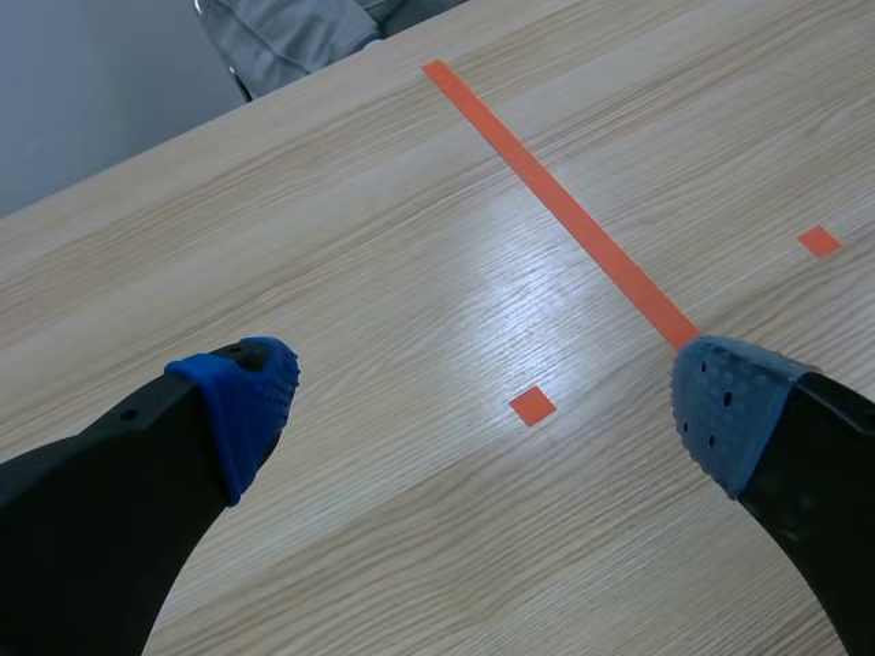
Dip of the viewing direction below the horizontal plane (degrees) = 59
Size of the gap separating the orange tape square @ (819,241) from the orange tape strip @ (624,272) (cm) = 10
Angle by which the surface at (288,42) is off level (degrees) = 36
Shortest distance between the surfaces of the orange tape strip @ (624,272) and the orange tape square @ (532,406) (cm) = 8
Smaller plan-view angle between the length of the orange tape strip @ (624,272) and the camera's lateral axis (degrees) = 62
